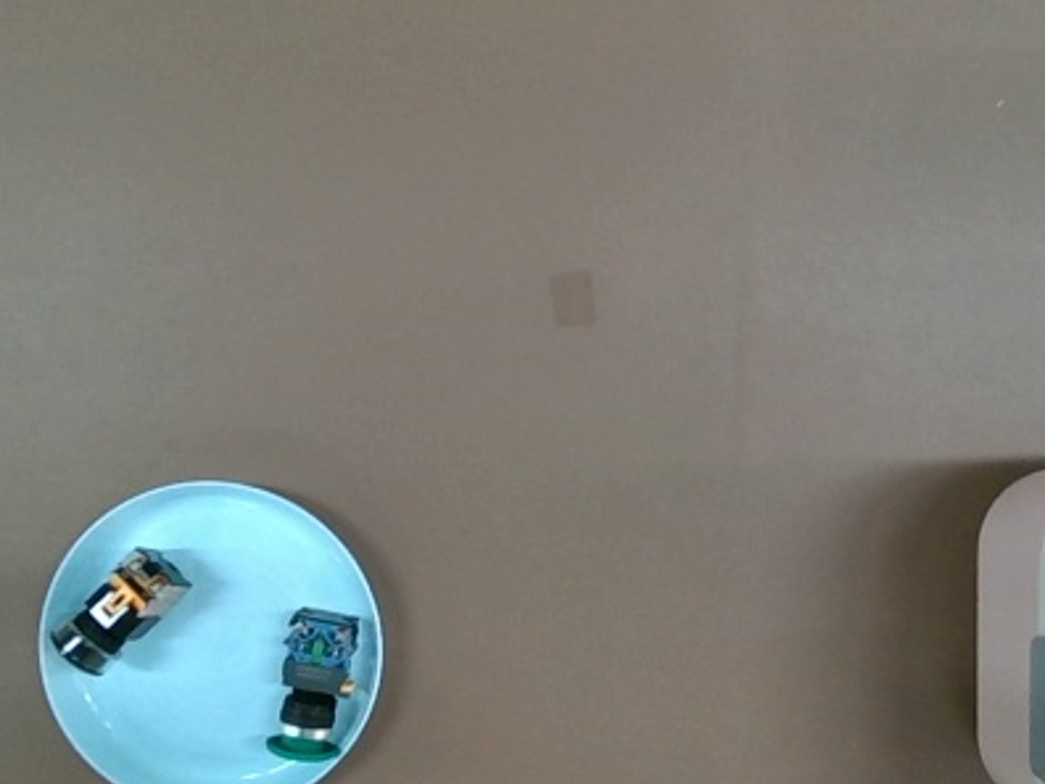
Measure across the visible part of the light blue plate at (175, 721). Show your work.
True size ≈ 18.3 cm
Edges: (44, 671), (378, 624)
Apparent size = √((378 − 44)² + (671 − 624)²) = 337 px
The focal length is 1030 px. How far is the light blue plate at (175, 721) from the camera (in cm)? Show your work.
Depth = focal length × true size ÷ apparent size = 1030 × 18.3 ÷ 337 = 55.9 cm
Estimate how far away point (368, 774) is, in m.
0.582
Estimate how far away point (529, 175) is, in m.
0.561
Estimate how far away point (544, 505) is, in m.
0.575
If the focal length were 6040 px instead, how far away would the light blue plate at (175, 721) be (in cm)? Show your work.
Depth = focal length × true size ÷ apparent size = 6040 × 18.3 ÷ 337 = 328.0 cm
